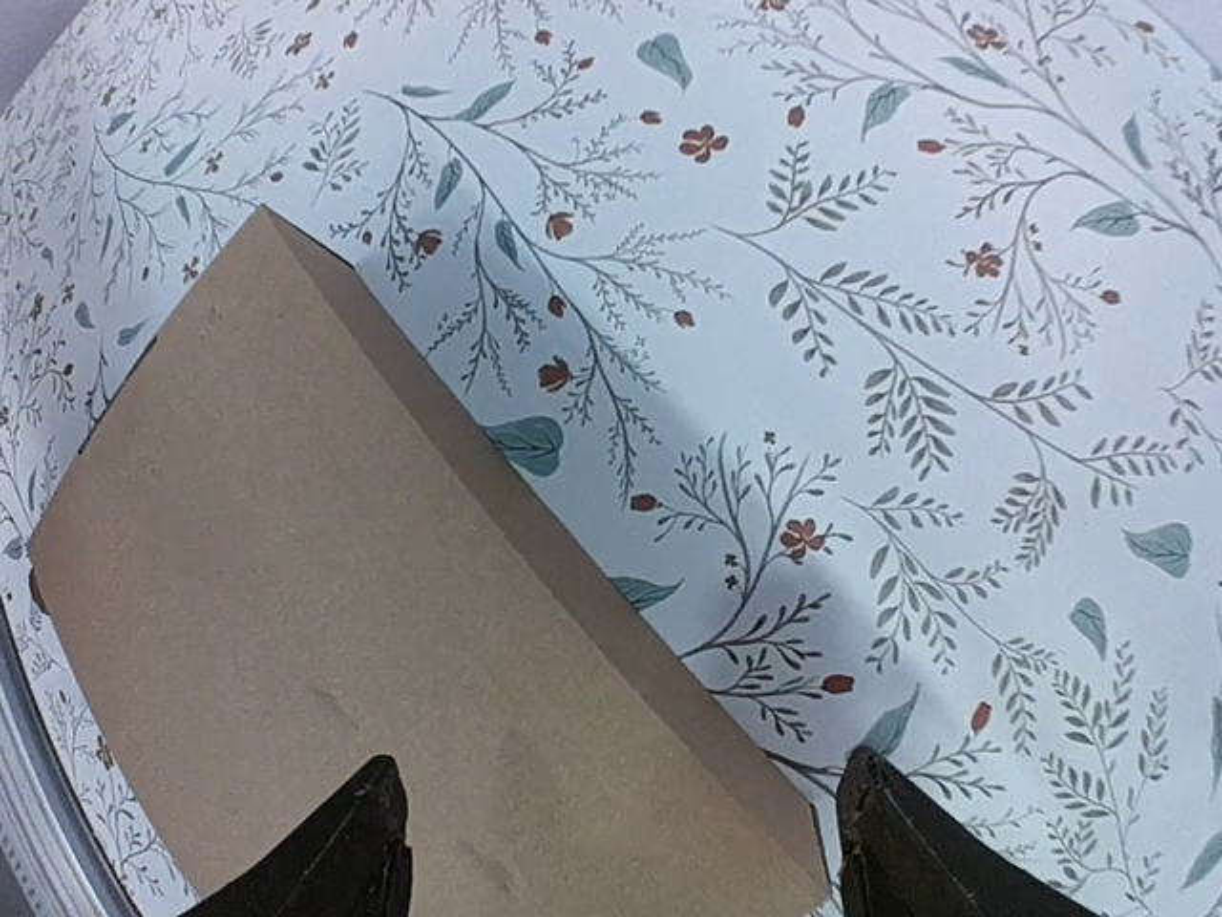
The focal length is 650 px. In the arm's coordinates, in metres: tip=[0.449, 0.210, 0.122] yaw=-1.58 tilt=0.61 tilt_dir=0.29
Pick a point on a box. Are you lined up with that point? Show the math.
Box: at (302, 577)
Where the gripper would land if lowered vertically: (662, 717)
Gap right in the image ≈ -0.096 m
Gap up in the image ≈ 0.031 m
Image right, in the arm's axes = (cos(yaw), sin(yaw)) = (cos(-1.58), sin(-1.58)) = (-0.009, -1.000)
Image up, in the arm's axes = (-sin(yaw), cos(yaw)) = (1.000, -0.009)
Move = gap right × image right + gap up × image up = -0.096 × (-0.009, -1.000) + 0.031 × (1.000, -0.009) = (0.032, 0.096) m
New position = tip + move = (0.449, 0.210) + (0.032, 0.096) = (0.481, 0.306) m
Length of the move = √(0.032² + 0.096²) = 0.101 m
Lined up (within 0.02 m)? 0.101 ≥ 0.02, so no
